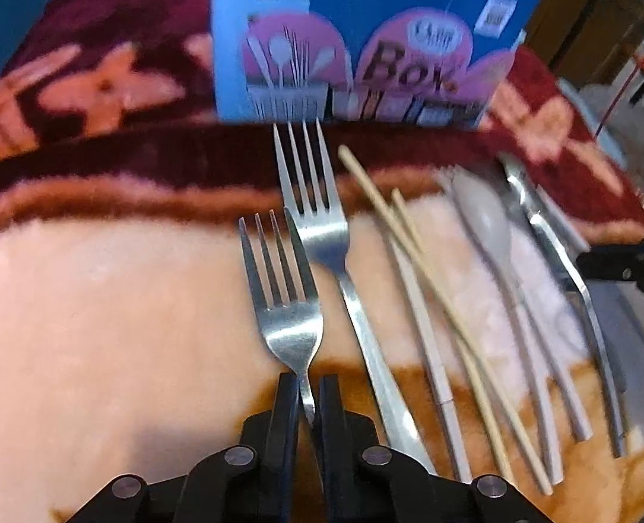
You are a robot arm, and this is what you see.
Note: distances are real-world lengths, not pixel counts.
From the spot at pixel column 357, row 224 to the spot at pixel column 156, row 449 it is 125 mm.
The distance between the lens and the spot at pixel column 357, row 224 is 165 mm.
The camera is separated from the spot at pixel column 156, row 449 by 106 mm.
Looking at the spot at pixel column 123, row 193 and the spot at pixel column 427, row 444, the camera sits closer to the spot at pixel column 427, row 444.
